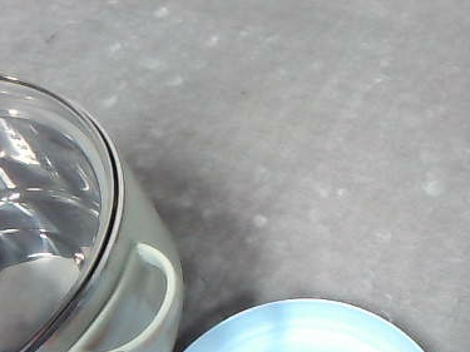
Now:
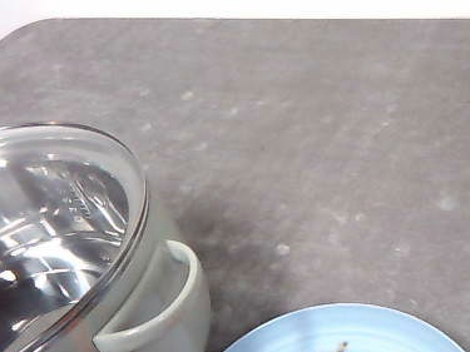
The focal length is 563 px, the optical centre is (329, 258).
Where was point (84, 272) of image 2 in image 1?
[50, 235]
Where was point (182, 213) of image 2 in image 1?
[153, 163]
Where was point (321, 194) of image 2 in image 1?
[304, 159]
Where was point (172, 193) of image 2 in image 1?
[143, 136]
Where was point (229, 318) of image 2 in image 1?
[202, 294]
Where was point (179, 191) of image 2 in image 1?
[151, 134]
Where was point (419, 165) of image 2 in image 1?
[408, 138]
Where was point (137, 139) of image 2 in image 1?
[104, 62]
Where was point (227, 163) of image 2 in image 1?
[204, 107]
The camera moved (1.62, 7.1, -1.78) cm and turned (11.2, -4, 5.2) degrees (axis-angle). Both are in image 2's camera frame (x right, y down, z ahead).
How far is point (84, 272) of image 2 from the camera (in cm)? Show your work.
In image 1: (50, 235)
Lens distortion: small
With the camera's turn undone = (50, 235) rotated by (-11.2, 4, -5.2) degrees = (98, 368)
Shift in y = 368 - 272 = 96 px
Pixels from centre = 368 - 258 = 110 px
Depth = (focal length * move down - pixels from centre * move ahead) / shift = (563 * 7.1 - 110 * (-1.78)) / 96 = (3997.3 - (-195.8)) / 96 = 4193.1 / 96 = 43.7 cm
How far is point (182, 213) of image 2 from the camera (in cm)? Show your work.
In image 1: (153, 163)
Lens distortion: small
With the camera's turn undone = (153, 163) rotated by (-11.2, 4, -5.2) degrees = (194, 289)
Shift in y = 289 - 213 = 76 px
Pixels from centre = 289 - 258 = 31 px
Depth = (focal length * move down - pixels from centre * move ahead) / shift = (563 * 7.1 - 31 * (-1.78)) / 76 = (3997.3 - (-55.18)) / 76 = 4052.48 / 76 = 53.3 cm
